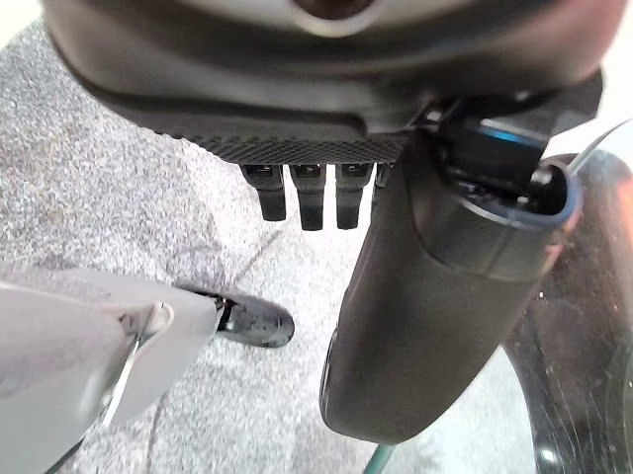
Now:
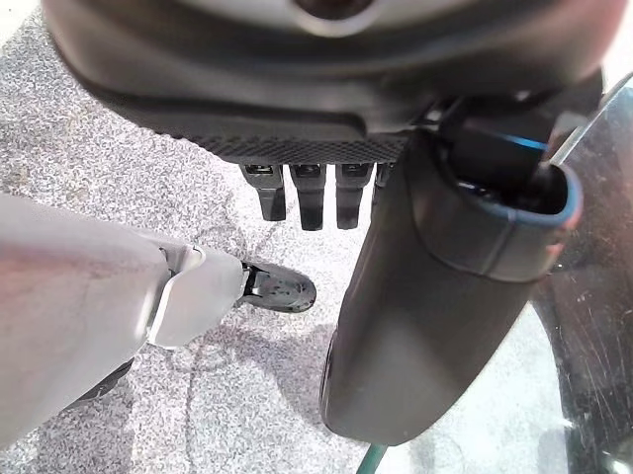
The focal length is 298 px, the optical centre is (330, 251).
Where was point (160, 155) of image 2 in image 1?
[141, 181]
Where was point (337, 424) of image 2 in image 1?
on the gripper
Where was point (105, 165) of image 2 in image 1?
[83, 188]
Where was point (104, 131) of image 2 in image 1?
[85, 154]
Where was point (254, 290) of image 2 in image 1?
[229, 325]
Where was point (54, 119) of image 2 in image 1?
[34, 140]
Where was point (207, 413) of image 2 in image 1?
[170, 457]
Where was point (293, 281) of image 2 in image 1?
[270, 316]
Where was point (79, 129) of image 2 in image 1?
[59, 151]
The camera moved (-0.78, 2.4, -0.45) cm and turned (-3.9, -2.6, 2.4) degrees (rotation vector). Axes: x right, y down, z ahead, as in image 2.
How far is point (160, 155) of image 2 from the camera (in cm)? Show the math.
In image 1: (141, 181)
Lens distortion: small
Without the rotation = (141, 181) rotated by (3.9, 2.6, -2.4) degrees = (153, 169)
Disparity in y = 169 - 155 = 14 px
Pixels from centre = 169 - 251 = -82 px
Depth = (focal length × move down - pixels from centre × move ahead) / disparity = (298 × 2.4 - (-82) × (-0.45)) / 14 = (715.2 - 36.9) / 14 = 678.3 / 14 = 48.4 cm
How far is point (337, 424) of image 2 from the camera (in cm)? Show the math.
In image 1: it moves with the camera, so can't triangulate
Estimated depth ≈ 9.9 cm
